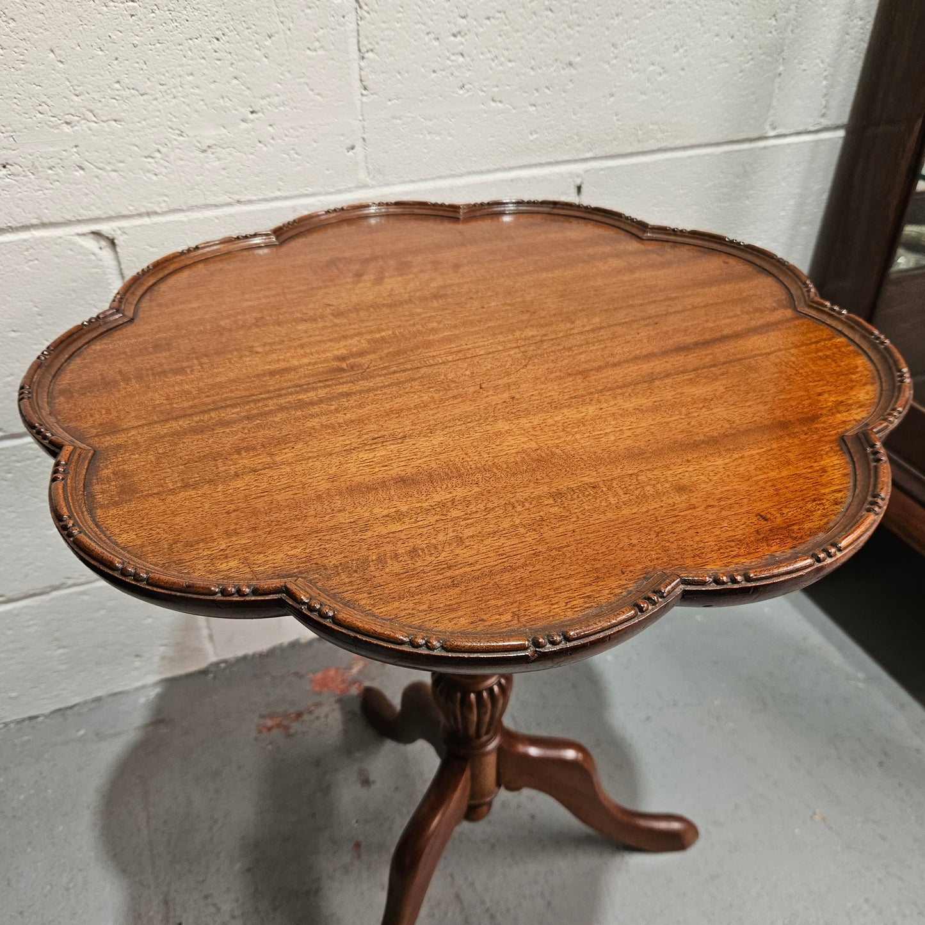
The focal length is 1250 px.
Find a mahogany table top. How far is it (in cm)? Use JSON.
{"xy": [467, 428], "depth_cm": 87.7}
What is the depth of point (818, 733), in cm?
128.5
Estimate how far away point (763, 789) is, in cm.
122.8
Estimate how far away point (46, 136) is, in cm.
106.7
